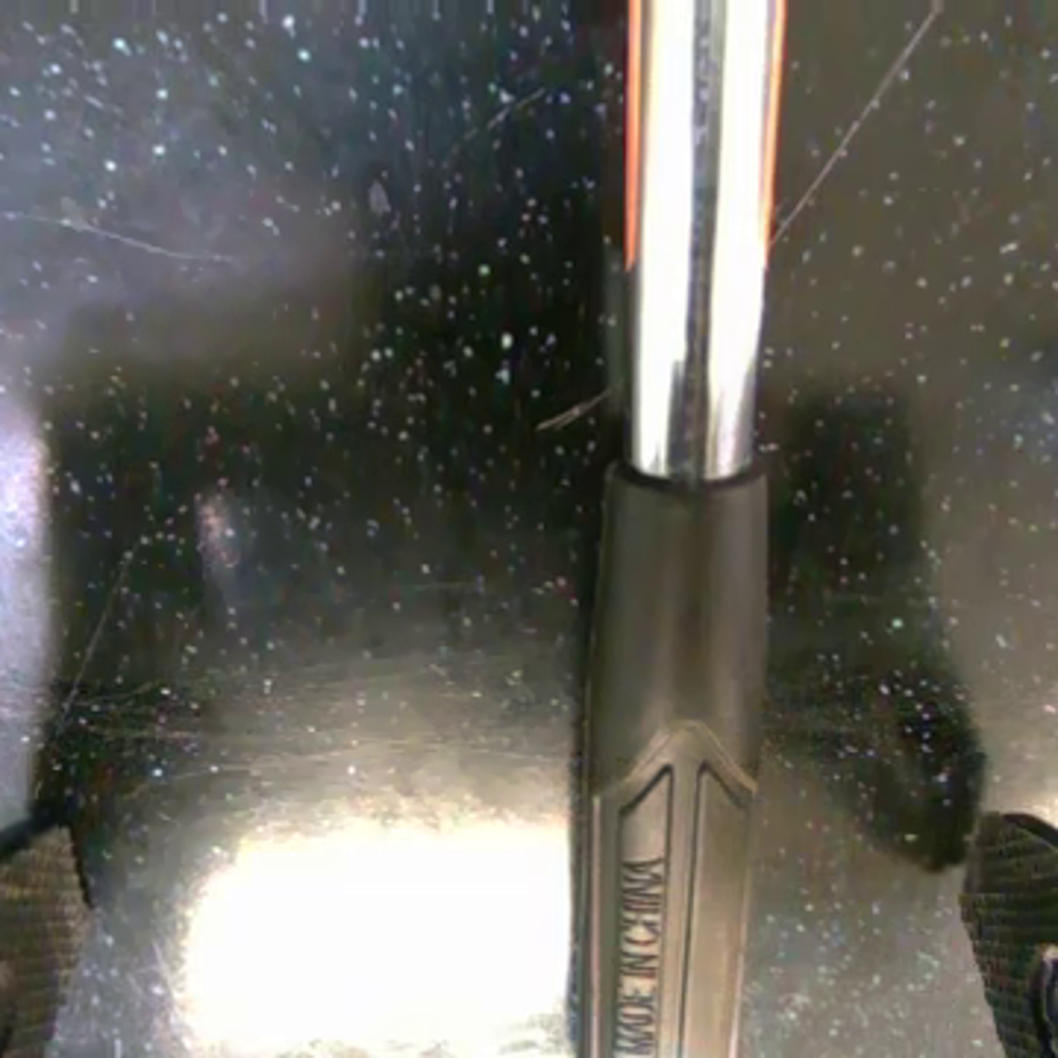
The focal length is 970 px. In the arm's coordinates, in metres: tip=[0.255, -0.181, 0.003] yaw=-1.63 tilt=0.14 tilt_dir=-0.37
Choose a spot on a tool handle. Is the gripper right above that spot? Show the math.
Tool handle: at (662, 768)
Spot straight below the gripper: (527, 833)
Offset right in the picture ~ 0.011 m
Offset up in the picture ~ 0.015 m
Picture right, in the arm's axes = (cos(yaw), sin(yaw)) = (cos(-1.63), sin(-1.63)) = (-0.059, -0.998)
Picture up, in the arm's axes = (-sin(yaw), cos(yaw)) = (0.998, -0.059)
Move = offset right * picture right + offset up * picture up = 0.011 * (-0.059, -0.998) + 0.015 * (0.998, -0.059) = (0.014, -0.012) m
New position = tip + move = (0.255, -0.181) + (0.014, -0.012) = (0.269, -0.193) m
Distance to move = sqrt(0.014**2 + (-0.012)**2) = 0.018 m
Lined up (within 0.02 m)? 0.018 < 0.02, so yes
